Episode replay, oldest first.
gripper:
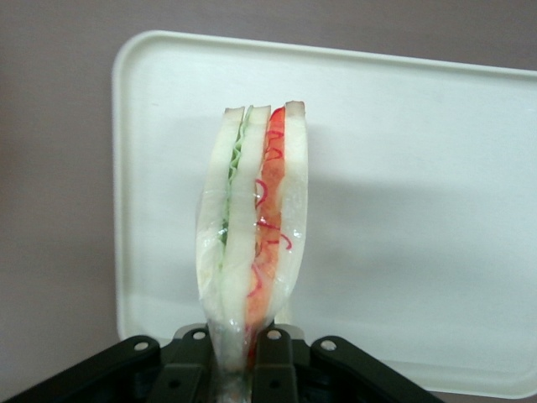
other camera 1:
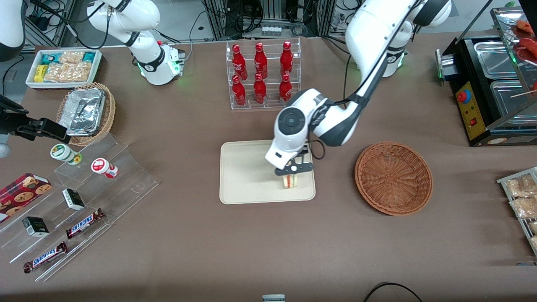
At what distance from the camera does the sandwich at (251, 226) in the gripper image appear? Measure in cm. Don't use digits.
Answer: Thirteen centimetres.
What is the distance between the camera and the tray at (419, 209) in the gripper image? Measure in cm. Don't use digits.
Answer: Twenty-six centimetres.
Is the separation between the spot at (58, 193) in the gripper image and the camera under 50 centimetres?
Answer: Yes.
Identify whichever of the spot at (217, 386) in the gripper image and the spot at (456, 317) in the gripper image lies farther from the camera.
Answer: The spot at (456, 317) in the gripper image.
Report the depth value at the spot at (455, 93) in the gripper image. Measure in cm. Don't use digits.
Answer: Twenty-three centimetres.
